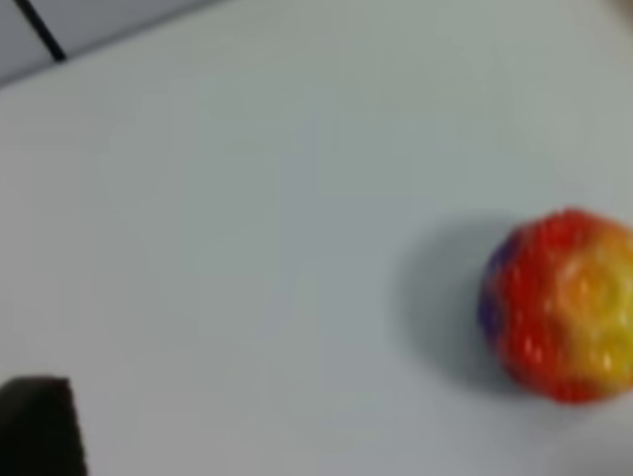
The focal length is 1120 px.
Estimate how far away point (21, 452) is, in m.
0.108
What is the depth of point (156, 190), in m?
0.416
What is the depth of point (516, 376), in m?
0.387
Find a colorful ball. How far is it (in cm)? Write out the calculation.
Location: (574, 307)
Edge pixels: (546, 215), (607, 397)
Span in pixels = √((607 - 546)² + (397 - 215)²) = 192 px
Real span ≈ 6.4 cm
Depth = focal length × real span / span in pixels = 1120 × 6.4 / 192 = 37.3 cm
